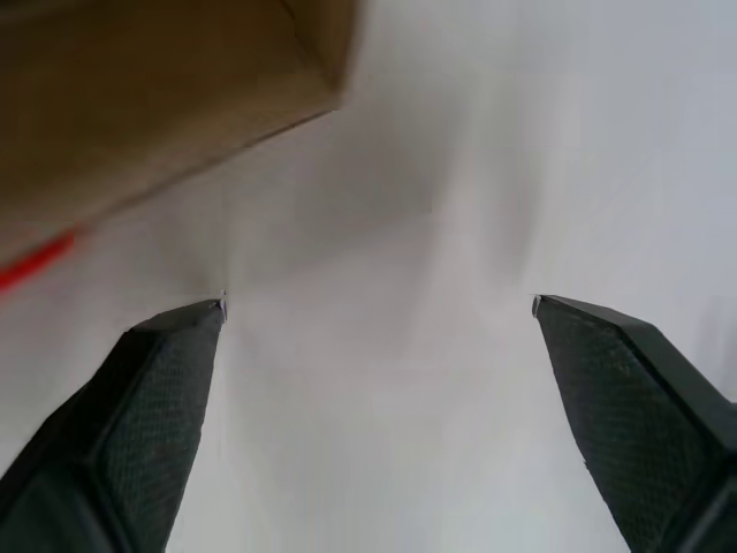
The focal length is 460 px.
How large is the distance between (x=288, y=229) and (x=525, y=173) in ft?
0.22

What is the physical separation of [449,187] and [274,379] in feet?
0.22

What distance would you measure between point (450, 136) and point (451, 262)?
0.110 feet

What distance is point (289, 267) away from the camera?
10.7cm

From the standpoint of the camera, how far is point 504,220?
125 mm

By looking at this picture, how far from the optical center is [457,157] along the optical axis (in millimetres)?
122

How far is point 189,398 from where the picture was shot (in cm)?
8.0

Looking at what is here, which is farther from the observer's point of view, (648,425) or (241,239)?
(241,239)

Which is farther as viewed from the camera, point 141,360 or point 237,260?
point 237,260

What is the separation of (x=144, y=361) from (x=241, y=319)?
0.04 m

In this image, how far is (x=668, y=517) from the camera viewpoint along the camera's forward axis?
0.201ft

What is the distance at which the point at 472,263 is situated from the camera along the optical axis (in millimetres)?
123

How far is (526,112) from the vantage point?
0.408 ft

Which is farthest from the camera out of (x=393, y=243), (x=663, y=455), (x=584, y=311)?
(x=393, y=243)

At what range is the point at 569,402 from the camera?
8.8cm

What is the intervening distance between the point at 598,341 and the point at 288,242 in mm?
67

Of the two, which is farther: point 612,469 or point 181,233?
point 181,233

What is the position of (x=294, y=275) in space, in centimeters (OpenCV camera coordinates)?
(-1.6, 0.0, 10.7)

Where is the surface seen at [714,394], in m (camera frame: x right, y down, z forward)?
(0.048, 0.016, 0.061)

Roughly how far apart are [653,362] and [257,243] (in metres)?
0.08

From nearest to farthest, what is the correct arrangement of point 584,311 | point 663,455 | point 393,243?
point 663,455 < point 584,311 < point 393,243

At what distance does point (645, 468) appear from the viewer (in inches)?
2.56

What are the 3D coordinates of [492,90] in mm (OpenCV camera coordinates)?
(35, -50, 122)
